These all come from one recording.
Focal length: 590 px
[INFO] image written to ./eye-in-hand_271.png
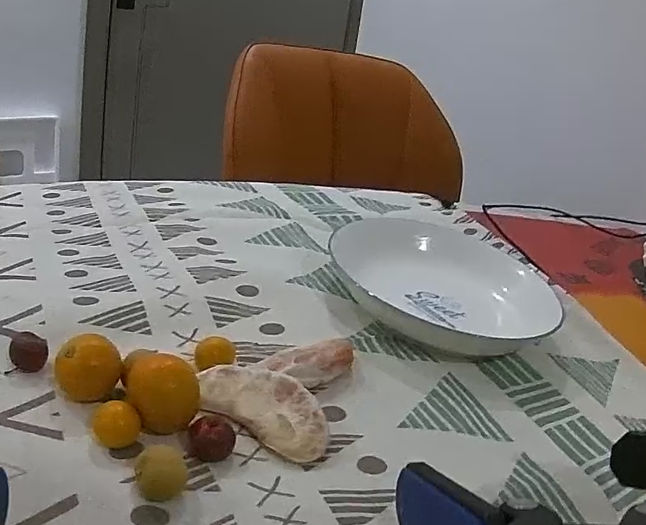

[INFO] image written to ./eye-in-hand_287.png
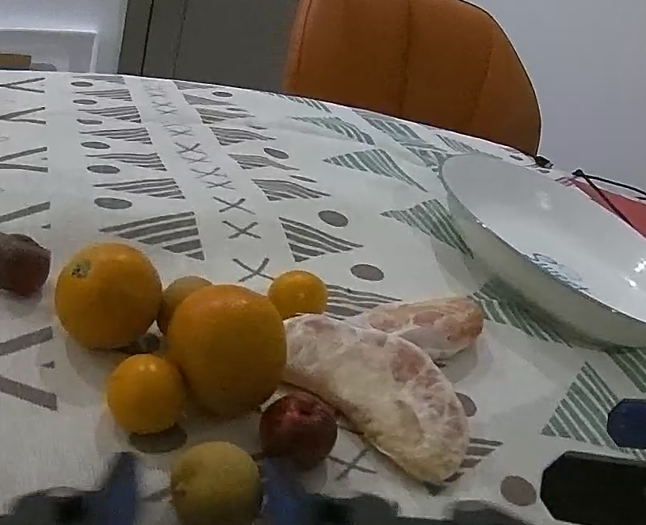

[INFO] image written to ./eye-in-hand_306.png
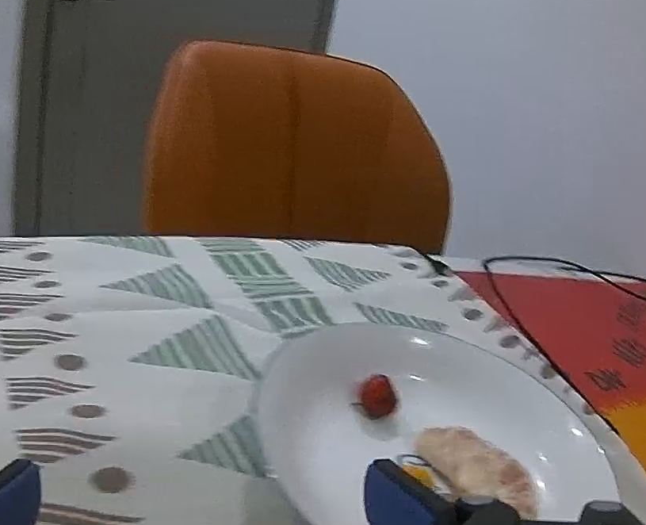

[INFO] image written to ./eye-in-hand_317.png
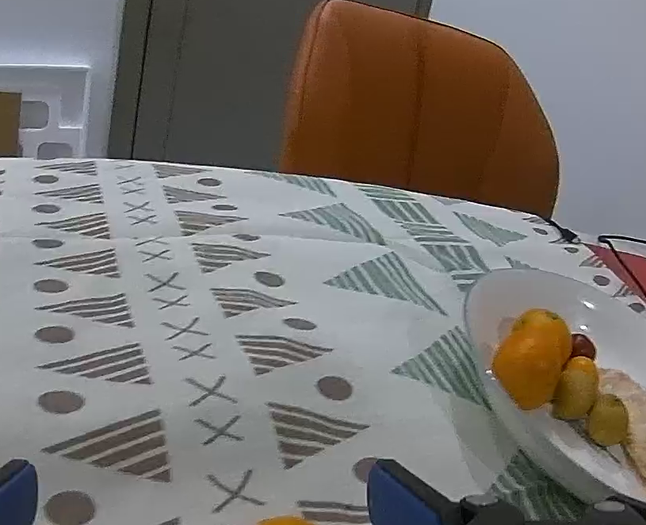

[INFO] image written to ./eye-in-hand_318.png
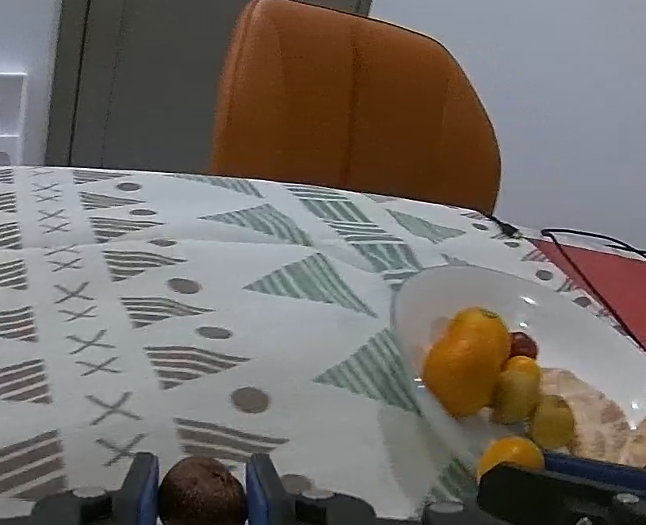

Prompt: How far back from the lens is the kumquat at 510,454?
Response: 0.176m.

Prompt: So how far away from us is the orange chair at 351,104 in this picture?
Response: 0.811m.

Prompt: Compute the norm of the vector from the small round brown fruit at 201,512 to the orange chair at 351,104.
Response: 0.746m.

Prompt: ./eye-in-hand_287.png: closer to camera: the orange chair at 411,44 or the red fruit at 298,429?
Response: The red fruit.

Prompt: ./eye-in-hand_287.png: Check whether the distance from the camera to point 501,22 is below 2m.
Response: Yep.

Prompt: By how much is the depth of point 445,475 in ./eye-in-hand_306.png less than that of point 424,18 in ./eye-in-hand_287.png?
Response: 0.581m.

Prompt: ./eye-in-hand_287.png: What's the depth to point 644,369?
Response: 0.321m.

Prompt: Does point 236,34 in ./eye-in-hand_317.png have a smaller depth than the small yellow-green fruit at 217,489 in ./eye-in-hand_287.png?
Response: Nope.

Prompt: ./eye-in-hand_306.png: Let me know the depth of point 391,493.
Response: 0.129m.

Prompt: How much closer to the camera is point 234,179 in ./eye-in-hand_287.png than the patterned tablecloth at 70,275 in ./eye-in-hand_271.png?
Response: 0.079m.

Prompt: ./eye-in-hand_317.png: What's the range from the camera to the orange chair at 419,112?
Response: 0.826m.

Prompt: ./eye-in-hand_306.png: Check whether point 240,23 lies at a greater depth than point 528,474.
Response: Yep.

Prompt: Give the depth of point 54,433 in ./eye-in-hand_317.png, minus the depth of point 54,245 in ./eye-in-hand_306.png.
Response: -0.231m.

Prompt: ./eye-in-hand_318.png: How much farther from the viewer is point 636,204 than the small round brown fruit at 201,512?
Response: 0.845m.

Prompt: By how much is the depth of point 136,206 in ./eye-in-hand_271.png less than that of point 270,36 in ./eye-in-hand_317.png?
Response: 1.023m.

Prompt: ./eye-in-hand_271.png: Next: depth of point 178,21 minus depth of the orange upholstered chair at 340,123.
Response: 0.640m.

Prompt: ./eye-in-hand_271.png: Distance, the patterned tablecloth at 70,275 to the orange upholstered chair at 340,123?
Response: 0.692m.

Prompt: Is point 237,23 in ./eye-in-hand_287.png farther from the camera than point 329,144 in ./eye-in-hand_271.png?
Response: Yep.

